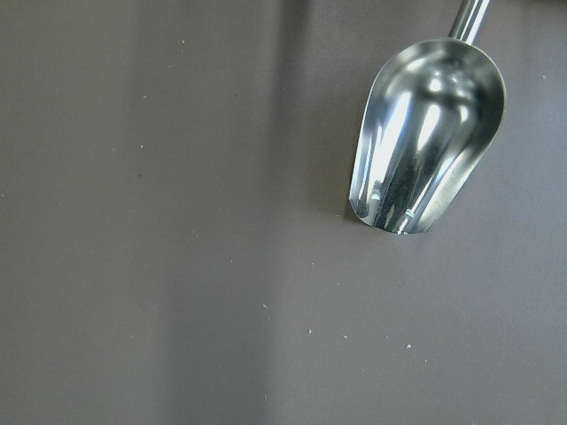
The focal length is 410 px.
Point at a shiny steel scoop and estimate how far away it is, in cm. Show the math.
Pixel: (434, 112)
Edges: (370, 93), (493, 134)
Apparent size = sqrt((493 - 370)^2 + (134 - 93)^2) = 130 px
True size ≈ 9.4 cm
Depth = focal length * true size / apparent size = 410 * 9.4 / 130 = 29.6 cm
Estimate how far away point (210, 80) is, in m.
0.343
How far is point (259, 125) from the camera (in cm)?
34.1
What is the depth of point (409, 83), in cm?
31.0
